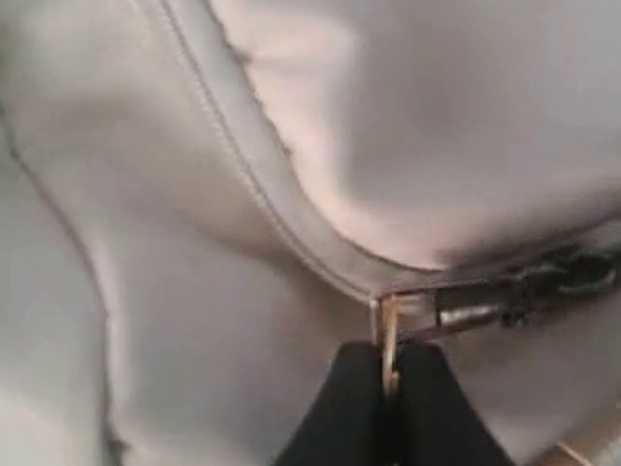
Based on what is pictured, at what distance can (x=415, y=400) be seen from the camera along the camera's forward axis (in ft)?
0.318

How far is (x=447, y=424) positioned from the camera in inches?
3.60

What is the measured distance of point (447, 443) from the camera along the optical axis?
0.087m

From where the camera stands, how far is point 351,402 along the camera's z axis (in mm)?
97

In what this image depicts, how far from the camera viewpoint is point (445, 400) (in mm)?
97

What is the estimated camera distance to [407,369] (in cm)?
10.6

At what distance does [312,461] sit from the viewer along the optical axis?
85 millimetres

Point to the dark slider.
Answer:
(519, 295)

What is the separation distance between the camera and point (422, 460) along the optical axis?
3.37 inches
